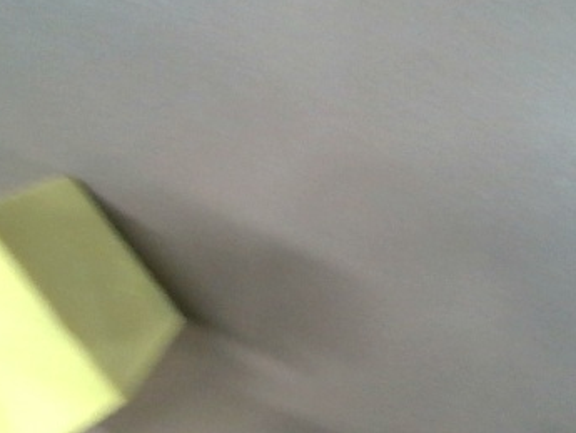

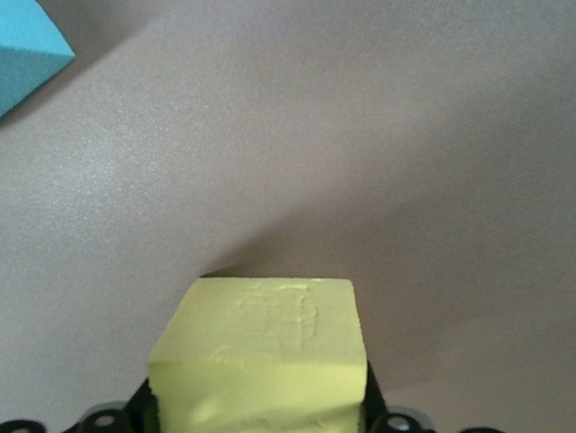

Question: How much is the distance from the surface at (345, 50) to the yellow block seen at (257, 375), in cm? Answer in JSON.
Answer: {"result_cm": 10.9}

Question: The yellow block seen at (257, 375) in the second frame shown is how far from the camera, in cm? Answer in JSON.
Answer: {"result_cm": 12.3}

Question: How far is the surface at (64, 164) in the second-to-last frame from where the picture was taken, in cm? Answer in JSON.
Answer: {"result_cm": 21.4}

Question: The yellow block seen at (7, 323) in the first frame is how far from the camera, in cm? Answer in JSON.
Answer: {"result_cm": 16.6}

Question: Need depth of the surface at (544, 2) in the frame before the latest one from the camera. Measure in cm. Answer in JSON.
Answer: {"result_cm": 18.7}

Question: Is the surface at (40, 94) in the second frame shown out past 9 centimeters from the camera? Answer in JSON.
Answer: {"result": true}

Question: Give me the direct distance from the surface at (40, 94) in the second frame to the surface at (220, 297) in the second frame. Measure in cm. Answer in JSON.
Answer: {"result_cm": 9.9}

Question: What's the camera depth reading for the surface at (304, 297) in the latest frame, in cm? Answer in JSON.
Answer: {"result_cm": 15.9}

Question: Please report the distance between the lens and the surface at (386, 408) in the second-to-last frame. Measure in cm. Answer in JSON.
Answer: {"result_cm": 22.0}

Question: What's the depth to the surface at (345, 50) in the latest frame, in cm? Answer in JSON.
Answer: {"result_cm": 15.1}

